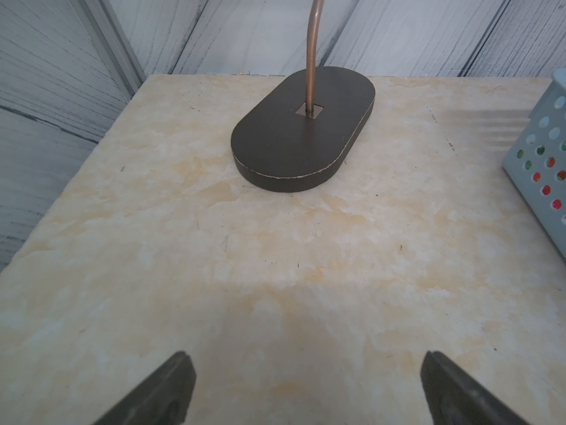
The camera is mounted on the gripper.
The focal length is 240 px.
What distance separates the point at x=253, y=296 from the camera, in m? Its depth is about 0.169 m.
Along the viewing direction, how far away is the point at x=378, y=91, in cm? Its depth is about 32.0 cm.
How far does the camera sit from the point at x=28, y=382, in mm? Roughly 146 mm.
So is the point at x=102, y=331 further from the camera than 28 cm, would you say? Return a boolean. False
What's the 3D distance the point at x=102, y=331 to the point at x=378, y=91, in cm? roughly 37.0 cm
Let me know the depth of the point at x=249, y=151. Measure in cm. Looks like 22.5 cm.
